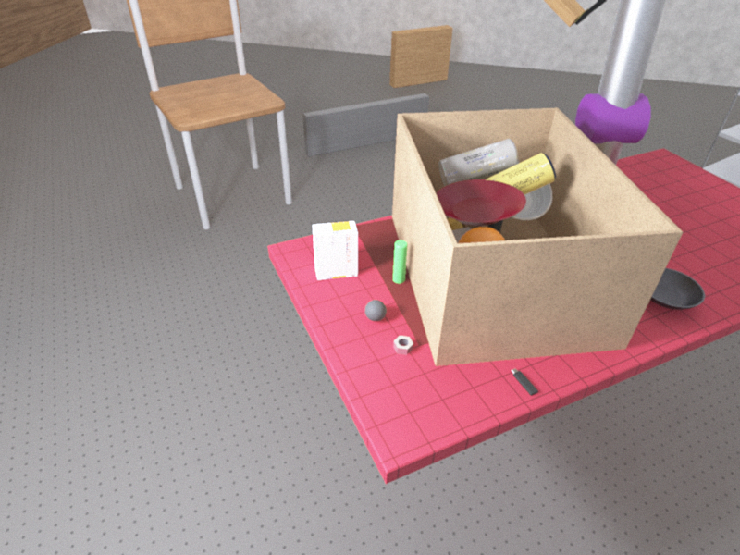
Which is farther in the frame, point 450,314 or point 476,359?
point 476,359

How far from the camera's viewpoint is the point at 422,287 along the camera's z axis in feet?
2.73

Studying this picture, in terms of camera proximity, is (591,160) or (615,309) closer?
(615,309)

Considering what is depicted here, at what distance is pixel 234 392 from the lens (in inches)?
61.32

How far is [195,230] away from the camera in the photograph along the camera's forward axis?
2.19 m

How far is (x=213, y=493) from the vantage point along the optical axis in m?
1.32

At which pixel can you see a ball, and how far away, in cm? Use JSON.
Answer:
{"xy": [376, 310], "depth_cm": 82.2}

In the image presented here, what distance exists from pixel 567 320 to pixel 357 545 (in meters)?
0.81

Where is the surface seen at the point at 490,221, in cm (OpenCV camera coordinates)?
(18.0, -8.3, 78.0)

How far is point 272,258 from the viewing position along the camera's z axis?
38.90 inches

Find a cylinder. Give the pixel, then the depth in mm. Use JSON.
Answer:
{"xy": [400, 261], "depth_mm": 885}

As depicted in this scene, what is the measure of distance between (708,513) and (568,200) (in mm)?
943

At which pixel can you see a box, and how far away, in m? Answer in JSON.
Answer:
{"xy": [336, 250], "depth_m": 0.886}

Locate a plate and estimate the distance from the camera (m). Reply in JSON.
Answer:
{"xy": [480, 201], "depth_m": 0.873}

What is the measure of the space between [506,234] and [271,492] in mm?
865

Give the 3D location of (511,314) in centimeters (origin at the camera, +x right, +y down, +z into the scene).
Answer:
(19.6, 5.1, 72.4)

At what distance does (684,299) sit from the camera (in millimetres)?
893

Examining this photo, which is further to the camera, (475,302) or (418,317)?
(418,317)

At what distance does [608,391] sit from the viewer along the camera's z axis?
5.196 feet

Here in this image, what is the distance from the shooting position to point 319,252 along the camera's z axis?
88.2 cm

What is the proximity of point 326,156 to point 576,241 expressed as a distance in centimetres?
218.9
